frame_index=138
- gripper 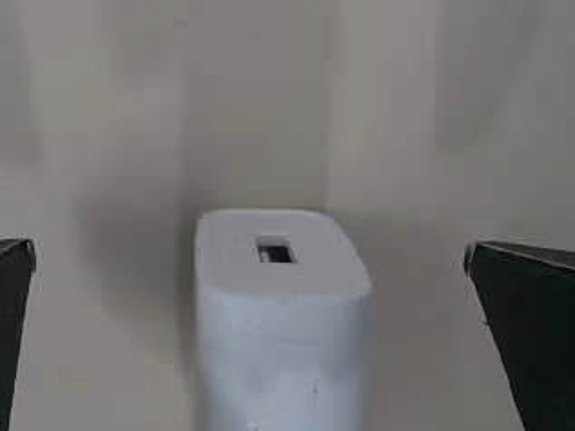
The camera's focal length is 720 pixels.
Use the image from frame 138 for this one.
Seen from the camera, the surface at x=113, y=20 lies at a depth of 0.111m.
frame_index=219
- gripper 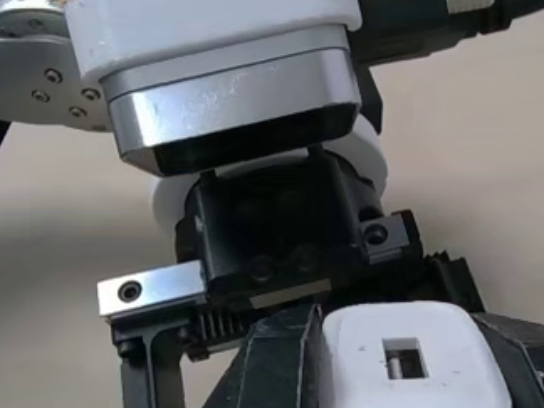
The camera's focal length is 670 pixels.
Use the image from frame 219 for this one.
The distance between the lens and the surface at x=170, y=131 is 0.116m.
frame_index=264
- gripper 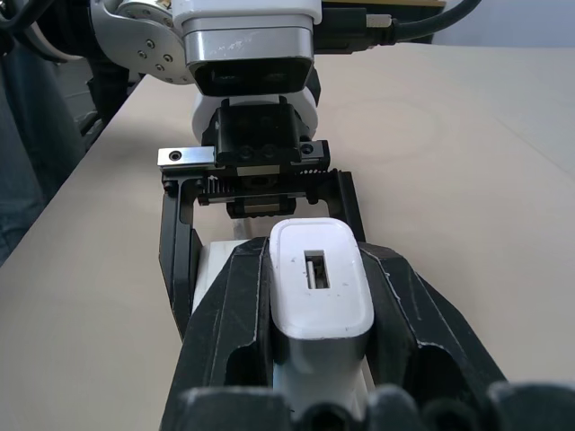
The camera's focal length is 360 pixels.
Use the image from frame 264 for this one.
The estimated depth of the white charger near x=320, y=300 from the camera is 0.074m.
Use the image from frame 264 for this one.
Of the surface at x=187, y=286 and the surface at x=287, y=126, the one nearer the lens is the surface at x=187, y=286.
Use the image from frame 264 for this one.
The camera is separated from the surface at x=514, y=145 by 0.312m.
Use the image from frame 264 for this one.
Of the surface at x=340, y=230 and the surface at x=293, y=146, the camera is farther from the surface at x=293, y=146.
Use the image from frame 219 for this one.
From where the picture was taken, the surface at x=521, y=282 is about 0.241m away.
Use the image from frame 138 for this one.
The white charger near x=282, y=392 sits 0.092m from the camera.
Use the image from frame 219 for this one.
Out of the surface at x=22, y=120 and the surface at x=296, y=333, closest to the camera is the surface at x=296, y=333.
